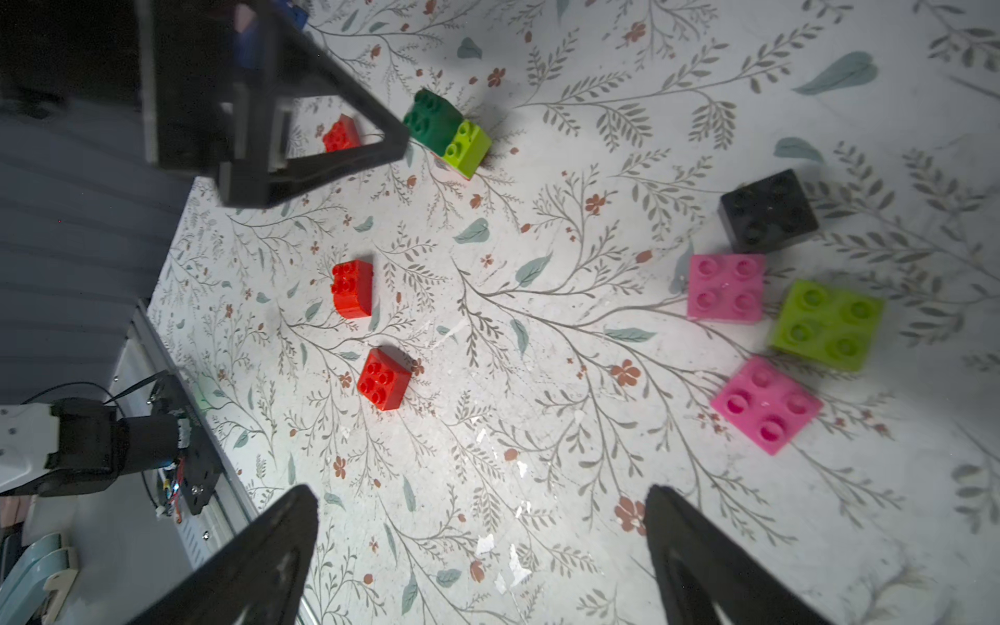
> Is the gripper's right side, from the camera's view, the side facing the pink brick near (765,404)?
yes
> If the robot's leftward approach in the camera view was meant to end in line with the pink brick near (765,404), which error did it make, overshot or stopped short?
overshot
